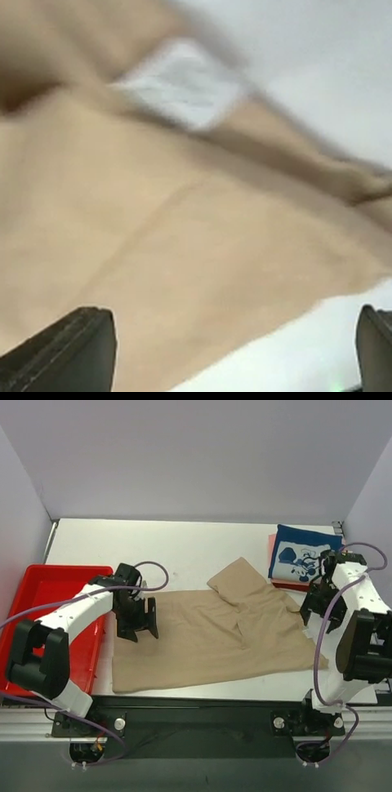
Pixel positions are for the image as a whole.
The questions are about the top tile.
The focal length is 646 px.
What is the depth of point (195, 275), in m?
0.263
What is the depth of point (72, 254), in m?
0.244
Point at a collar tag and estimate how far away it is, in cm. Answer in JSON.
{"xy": [180, 84], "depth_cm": 20.0}
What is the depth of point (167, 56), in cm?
19.3
